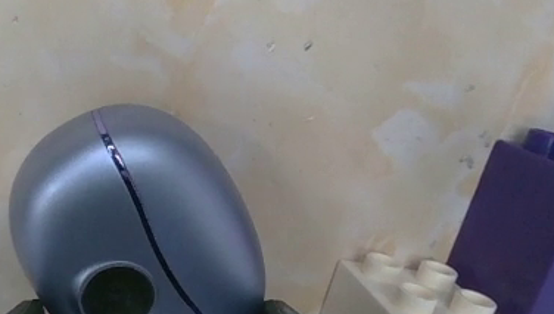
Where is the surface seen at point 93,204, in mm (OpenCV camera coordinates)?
(-35, 9, 116)

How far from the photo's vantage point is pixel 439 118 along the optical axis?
0.546 ft

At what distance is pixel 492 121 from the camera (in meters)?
0.172

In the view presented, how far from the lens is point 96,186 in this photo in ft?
0.380

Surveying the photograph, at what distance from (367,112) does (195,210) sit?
0.056 meters

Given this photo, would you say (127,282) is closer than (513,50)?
Yes

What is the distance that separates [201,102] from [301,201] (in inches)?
1.43

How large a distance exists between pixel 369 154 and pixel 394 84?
0.017 meters

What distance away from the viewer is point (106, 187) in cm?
11.6

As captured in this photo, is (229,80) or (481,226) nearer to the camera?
(229,80)

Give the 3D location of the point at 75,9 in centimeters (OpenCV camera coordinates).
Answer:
(-4.2, -3.1, 13.1)

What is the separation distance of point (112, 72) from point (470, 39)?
0.084m

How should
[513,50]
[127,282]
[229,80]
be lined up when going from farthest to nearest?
[513,50]
[229,80]
[127,282]

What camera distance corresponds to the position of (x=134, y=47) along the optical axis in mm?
137

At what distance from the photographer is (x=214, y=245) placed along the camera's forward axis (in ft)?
0.414

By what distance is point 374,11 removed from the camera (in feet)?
0.501

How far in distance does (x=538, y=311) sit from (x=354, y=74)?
0.224ft

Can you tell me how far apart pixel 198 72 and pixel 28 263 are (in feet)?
0.182

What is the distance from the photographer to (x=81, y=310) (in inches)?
4.78

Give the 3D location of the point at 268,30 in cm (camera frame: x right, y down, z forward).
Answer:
(-0.3, -2.8, 14.6)

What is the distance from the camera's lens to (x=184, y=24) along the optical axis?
0.139 metres

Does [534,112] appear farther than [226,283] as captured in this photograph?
Yes

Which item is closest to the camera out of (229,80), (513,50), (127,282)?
(127,282)
